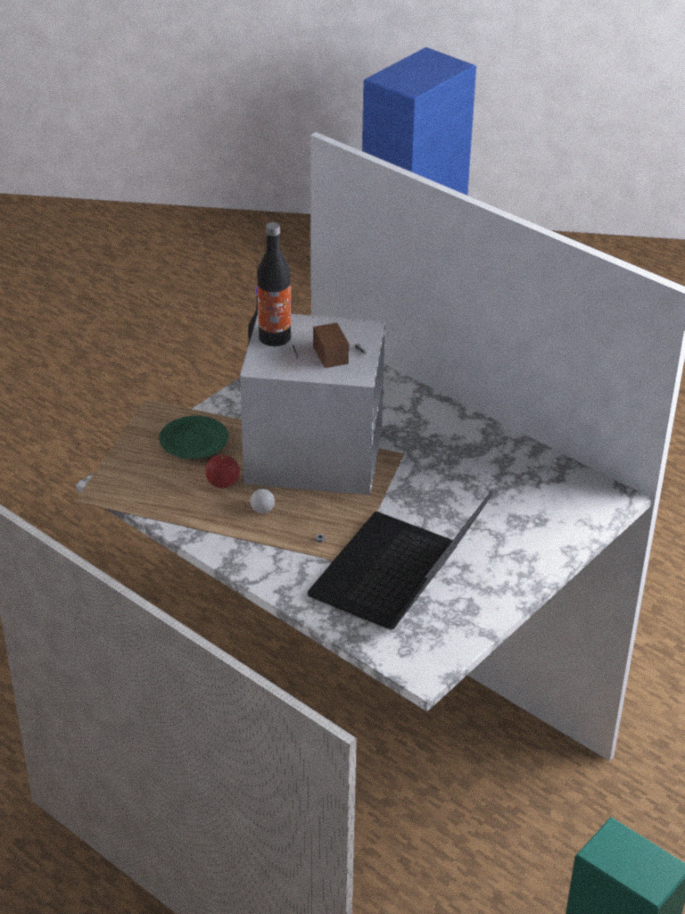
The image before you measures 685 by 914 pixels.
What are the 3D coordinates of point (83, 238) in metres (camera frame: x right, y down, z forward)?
(-1.041, -0.876, 6.523)

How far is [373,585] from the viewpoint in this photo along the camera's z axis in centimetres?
359.7

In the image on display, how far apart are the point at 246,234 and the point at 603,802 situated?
3.073 meters

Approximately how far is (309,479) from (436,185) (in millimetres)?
759

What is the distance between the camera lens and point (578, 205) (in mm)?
6528

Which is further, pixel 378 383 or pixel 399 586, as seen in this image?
pixel 378 383

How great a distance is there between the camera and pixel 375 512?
3787 millimetres

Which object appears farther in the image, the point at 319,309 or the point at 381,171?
the point at 319,309

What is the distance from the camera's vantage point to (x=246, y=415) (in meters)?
3.749

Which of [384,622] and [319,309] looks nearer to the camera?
[384,622]

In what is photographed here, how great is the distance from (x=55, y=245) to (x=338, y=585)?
3297 mm

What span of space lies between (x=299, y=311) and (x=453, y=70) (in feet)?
3.631

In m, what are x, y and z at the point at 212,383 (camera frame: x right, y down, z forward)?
(-0.462, -0.262, 5.777)

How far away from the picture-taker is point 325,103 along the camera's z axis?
250.83 inches

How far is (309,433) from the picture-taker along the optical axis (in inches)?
148.01

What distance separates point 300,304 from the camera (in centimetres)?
617.1

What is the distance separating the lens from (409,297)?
408.2 centimetres
